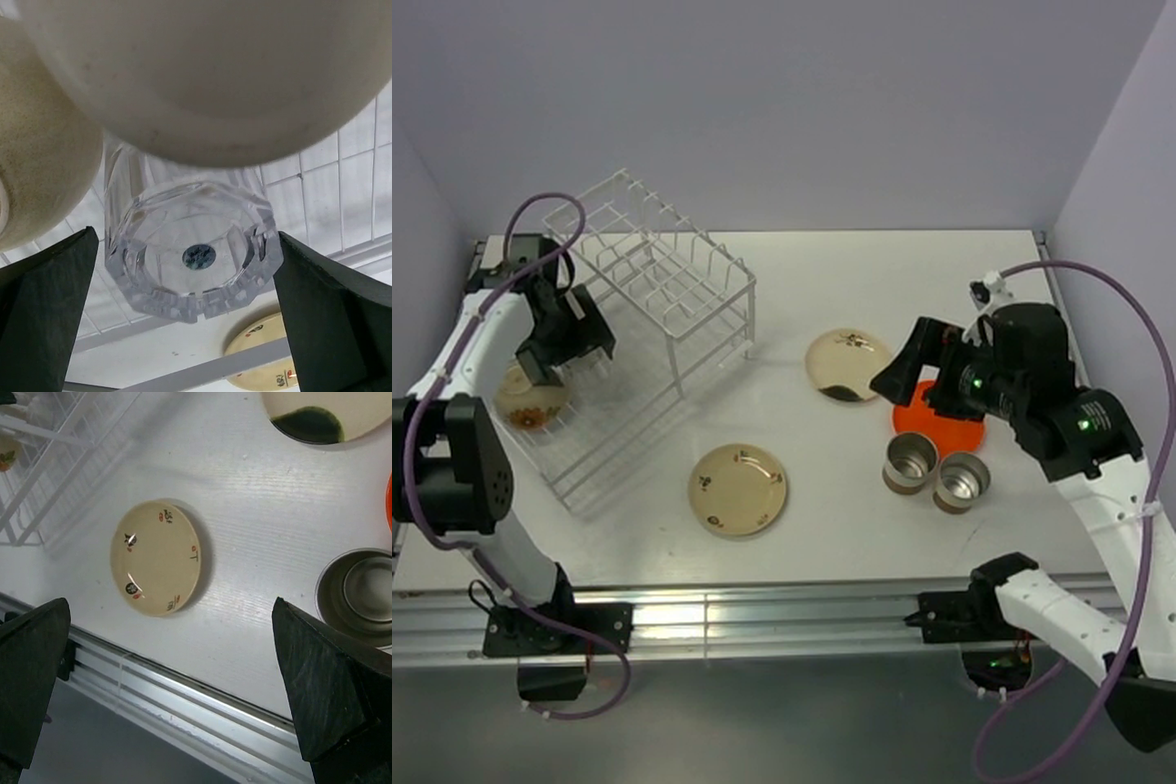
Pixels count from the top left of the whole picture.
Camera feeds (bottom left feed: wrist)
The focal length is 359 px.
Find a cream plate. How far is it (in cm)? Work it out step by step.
Pixel: (155, 557)
Edge pixels: (155, 500), (155, 616)
Size in the image = 616 - 500 = 116 px
True size ~ 15.2 cm
Distance from the camera = focal length * true size / size in the image = 359 * 15.2 / 116 = 47.0 cm
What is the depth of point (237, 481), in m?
0.416
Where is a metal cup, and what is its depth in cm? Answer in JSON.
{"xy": [370, 594], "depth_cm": 34.1}
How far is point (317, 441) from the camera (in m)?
0.352
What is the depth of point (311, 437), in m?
0.355
